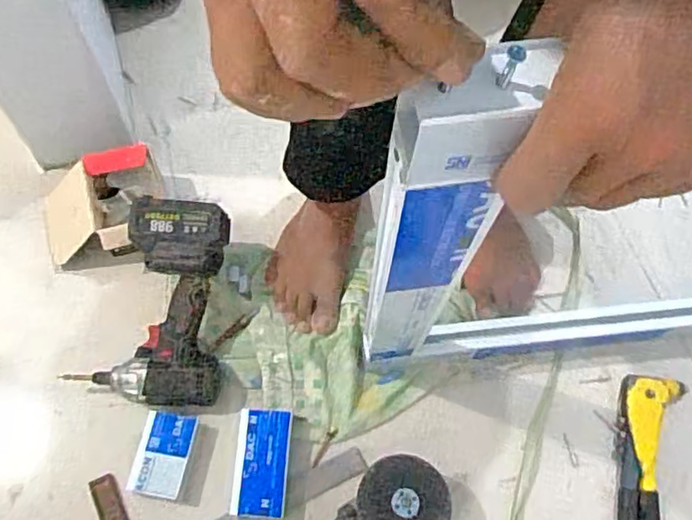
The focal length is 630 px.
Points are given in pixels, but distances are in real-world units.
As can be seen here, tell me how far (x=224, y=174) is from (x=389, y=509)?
52.4 cm

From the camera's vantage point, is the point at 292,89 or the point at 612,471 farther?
the point at 612,471

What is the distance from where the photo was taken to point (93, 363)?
2.675ft

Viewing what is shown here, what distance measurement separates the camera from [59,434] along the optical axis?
760 millimetres

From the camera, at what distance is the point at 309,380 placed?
2.567ft

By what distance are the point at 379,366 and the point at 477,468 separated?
170 mm

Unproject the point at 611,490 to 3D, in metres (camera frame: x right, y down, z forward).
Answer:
(0.313, 0.272, 0.742)

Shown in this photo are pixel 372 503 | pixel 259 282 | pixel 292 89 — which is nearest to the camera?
pixel 292 89

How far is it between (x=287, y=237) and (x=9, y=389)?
0.409 meters

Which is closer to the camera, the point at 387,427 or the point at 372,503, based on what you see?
the point at 372,503

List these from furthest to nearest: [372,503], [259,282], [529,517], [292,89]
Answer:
[259,282] → [529,517] → [372,503] → [292,89]

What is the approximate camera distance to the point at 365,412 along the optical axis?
77.9 centimetres

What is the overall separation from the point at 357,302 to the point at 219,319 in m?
0.185

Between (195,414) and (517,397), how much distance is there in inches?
15.85

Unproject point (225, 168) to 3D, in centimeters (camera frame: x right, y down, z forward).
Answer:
(-17.8, -13.5, 92.4)

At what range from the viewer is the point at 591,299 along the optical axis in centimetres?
86.4

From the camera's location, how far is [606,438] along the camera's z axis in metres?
0.768

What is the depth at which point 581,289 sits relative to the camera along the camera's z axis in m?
0.867

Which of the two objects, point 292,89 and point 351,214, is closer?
point 292,89

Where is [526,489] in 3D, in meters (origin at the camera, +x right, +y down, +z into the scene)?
(0.216, 0.274, 0.748)

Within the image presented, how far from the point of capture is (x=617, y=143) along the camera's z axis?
0.238m

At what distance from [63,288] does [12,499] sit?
0.274 metres

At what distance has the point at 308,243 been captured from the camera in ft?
2.726
